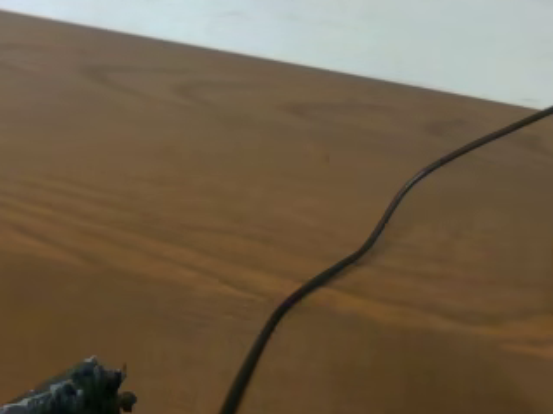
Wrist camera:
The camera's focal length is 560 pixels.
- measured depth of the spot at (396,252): 37 centimeters
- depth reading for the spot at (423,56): 57 centimeters
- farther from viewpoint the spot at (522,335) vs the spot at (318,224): the spot at (318,224)
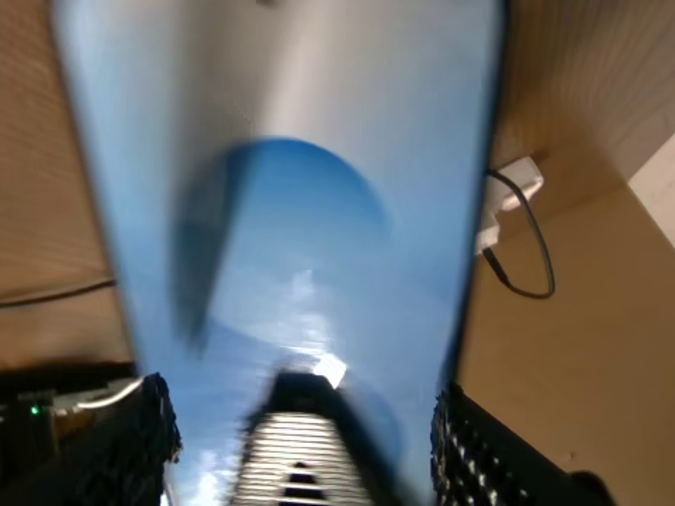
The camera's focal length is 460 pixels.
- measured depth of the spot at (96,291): 32 centimeters
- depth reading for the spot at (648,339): 75 centimeters
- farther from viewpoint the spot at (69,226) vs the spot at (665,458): the spot at (665,458)
